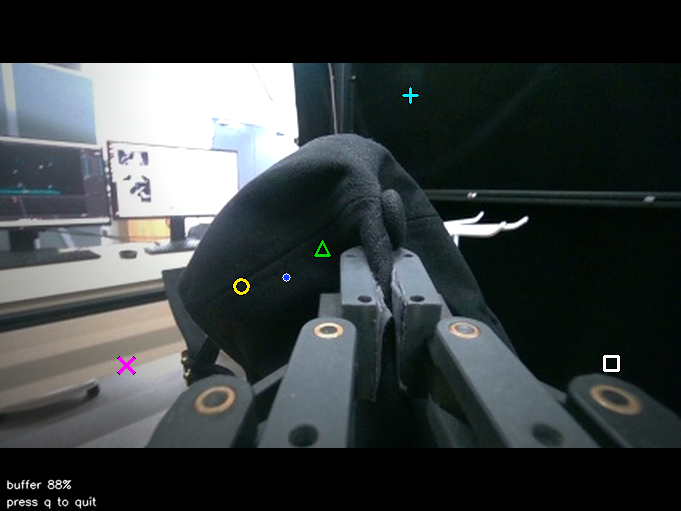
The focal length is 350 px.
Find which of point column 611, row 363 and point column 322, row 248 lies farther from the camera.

point column 611, row 363

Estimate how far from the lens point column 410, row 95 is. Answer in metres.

1.380 meters

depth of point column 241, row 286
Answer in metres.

0.143 meters

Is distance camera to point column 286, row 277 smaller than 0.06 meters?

no

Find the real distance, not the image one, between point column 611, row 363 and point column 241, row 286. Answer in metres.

1.315 meters

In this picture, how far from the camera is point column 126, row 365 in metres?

1.378 meters

